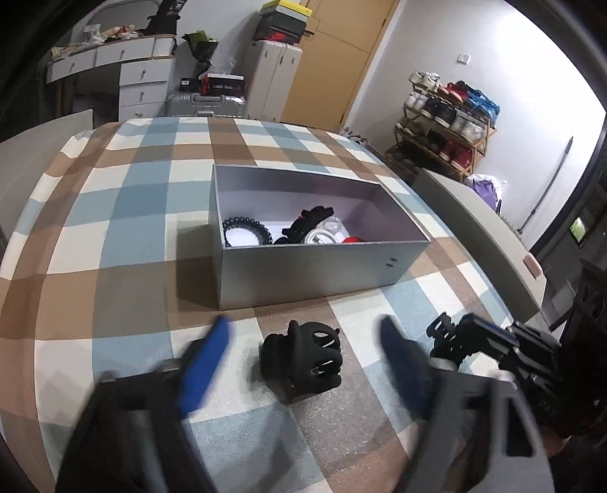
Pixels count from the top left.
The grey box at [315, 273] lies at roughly sixteen centimetres from the camera.
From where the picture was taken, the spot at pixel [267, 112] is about one hundred thirty-eight centimetres away.
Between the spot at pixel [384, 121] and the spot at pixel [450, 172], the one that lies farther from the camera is the spot at pixel [384, 121].
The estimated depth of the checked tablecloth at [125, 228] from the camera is seventeen centimetres.
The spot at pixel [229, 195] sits twenty centimetres from the camera.
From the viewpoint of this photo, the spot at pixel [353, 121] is two hundred nineteen centimetres away.
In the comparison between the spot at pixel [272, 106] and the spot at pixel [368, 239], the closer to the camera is the spot at pixel [368, 239].
